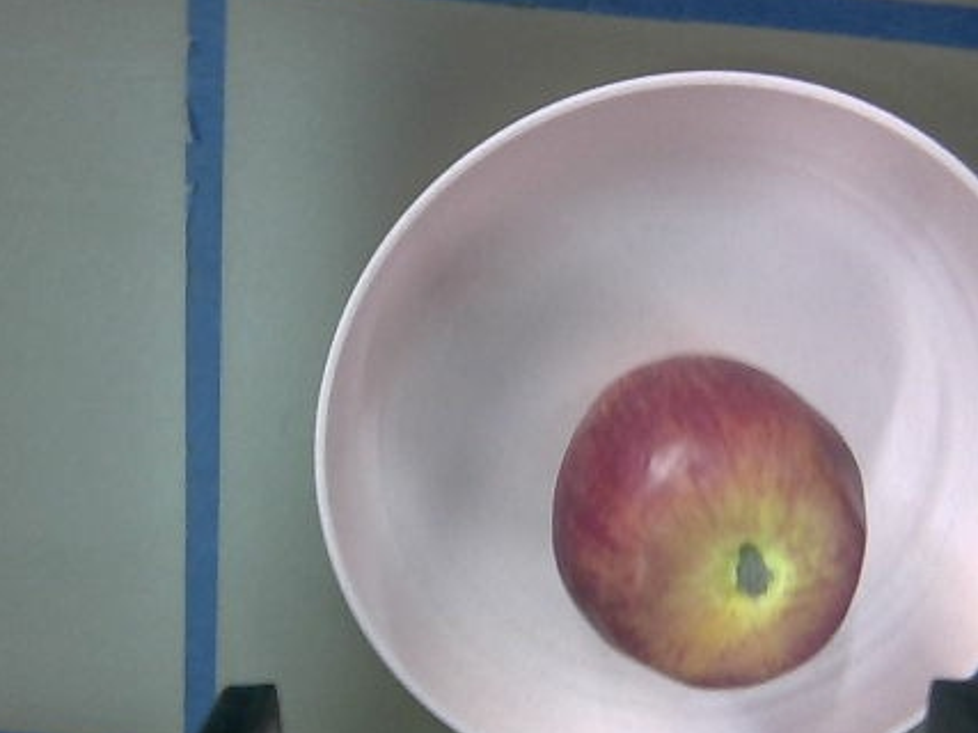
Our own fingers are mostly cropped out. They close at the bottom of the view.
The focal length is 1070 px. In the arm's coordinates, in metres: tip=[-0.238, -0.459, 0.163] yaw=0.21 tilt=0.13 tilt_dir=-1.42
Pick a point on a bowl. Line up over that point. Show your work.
Bowl: pixel (761, 221)
Spot straight below the gripper: (583, 487)
Error right in the image: about 0.046 m
Error up in the image: about 0.054 m
Image right, in the arm's axes = (cos(yaw), sin(yaw)) = (cos(0.21), sin(0.21)) = (0.978, 0.208)
Image up, in the arm's axes = (-sin(yaw), cos(yaw)) = (-0.208, 0.978)
Move = error right * image right + error up * image up = 0.046 * (0.978, 0.208) + 0.054 * (-0.208, 0.978) = (0.034, 0.062) m
Target = tip + move = (-0.238, -0.459) + (0.034, 0.062) = (-0.204, -0.397) m
Length of the move = sqrt(0.034^2 + 0.062^2) = 0.071 m
Lined up before the move (within 0.02 m)? 0.071 >= 0.02, so no
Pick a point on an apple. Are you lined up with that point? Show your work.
Apple: pixel (711, 495)
Spot straight below the gripper: (583, 487)
Error right in the image: about 0.026 m
Error up in the image: about 0.004 m
Image right, in the arm's axes = (cos(yaw), sin(yaw)) = (cos(0.21), sin(0.21)) = (0.978, 0.208)
Image up, in the arm's axes = (-sin(yaw), cos(yaw)) = (-0.208, 0.978)
Move = error right * image right + error up * image up = 0.026 * (0.978, 0.208) + 0.004 * (-0.208, 0.978) = (0.025, 0.009) m
Target = tip + move = (-0.238, -0.459) + (0.025, 0.009) = (-0.213, -0.450) m
Length of the move = sqrt(0.025^2 + 0.009^2) = 0.027 m
Lined up (within 0.02 m)? 0.027 >= 0.02, so no
